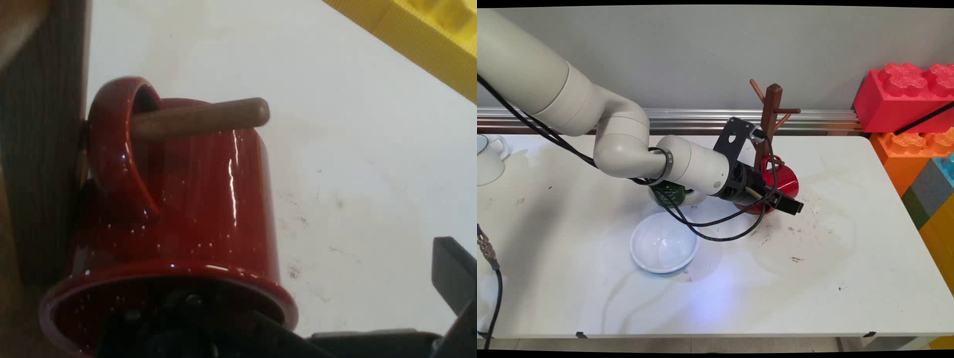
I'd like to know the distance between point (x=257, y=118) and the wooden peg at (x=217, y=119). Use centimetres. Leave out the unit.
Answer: 1.3
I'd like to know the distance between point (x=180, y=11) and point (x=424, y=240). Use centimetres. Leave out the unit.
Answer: 27.9
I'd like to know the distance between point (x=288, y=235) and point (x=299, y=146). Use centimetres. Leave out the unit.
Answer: 8.3
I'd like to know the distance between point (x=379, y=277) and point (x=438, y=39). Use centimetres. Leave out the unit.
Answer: 53.8
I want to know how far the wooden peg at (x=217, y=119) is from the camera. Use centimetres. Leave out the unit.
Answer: 14.8
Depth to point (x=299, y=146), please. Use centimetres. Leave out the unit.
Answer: 37.3
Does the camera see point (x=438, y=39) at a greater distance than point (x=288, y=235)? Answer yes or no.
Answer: yes
